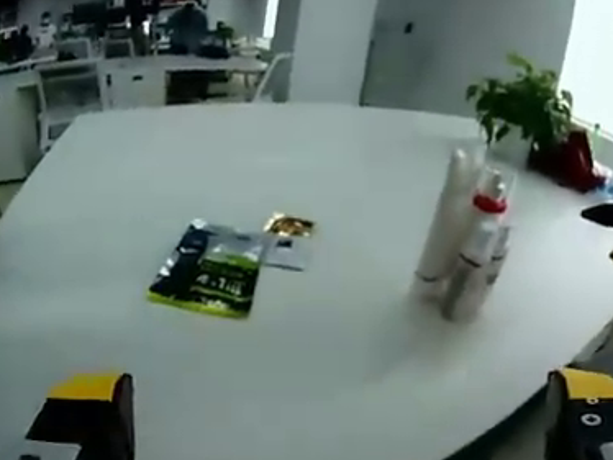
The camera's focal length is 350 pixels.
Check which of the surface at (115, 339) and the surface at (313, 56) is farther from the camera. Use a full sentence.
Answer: Ranking the surface at (115, 339) and the surface at (313, 56) by depth, the farther comes out as the surface at (313, 56).
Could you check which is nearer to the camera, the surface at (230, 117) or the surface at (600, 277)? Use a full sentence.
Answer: Comparing how far the surface at (230, 117) and the surface at (600, 277) are from the camera, the nearer is the surface at (600, 277).
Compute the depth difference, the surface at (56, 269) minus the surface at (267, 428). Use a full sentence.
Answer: With the surface at (267, 428) set to zero depth, the surface at (56, 269) sits at 0.11 m.
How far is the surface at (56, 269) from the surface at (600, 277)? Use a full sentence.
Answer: The surface at (56, 269) and the surface at (600, 277) sit about 0.85 m from each other.
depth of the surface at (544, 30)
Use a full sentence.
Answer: In this image, the depth of the surface at (544, 30) is roughly 1.82 m.
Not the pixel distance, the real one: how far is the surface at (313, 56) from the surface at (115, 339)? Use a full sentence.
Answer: The surface at (115, 339) lies at a distance from the surface at (313, 56) of about 2.95 m.
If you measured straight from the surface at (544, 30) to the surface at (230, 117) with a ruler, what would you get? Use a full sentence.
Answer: From the surface at (544, 30) to the surface at (230, 117) it is 2.45 m.
